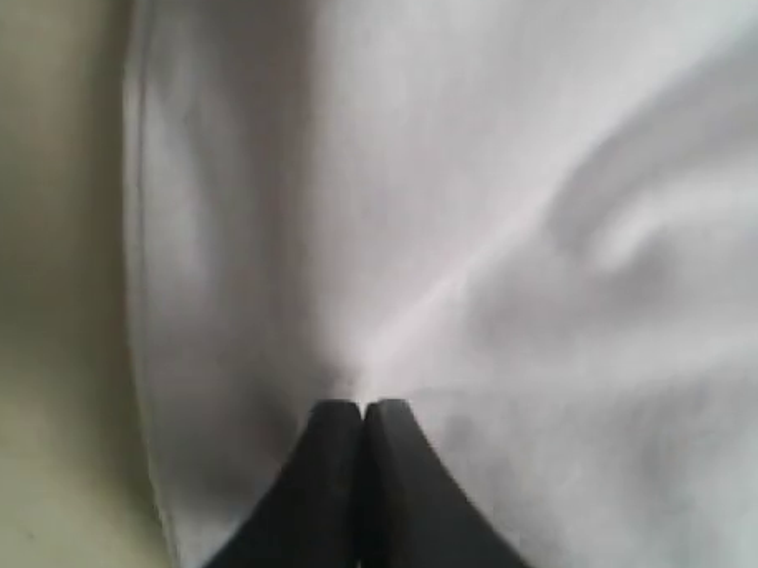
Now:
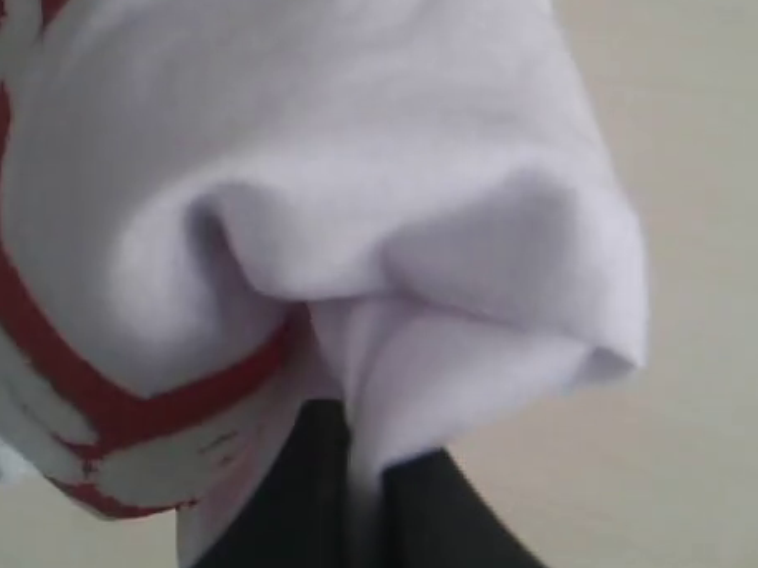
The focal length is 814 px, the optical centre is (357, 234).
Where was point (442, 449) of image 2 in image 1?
on the gripper
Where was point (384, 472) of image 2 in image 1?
on the gripper
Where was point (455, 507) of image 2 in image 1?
on the gripper
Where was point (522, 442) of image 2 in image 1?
out of view
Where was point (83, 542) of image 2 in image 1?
out of view
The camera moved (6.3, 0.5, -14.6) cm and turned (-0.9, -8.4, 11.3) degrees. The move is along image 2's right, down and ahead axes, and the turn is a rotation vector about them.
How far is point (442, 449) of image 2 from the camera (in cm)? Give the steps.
Same point in image 1: it moves with the camera, so can't triangulate
Depth by eye: about 10.1 cm
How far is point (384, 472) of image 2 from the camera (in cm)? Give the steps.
Same point in image 1: it moves with the camera, so can't triangulate
Depth by eye: about 9.5 cm
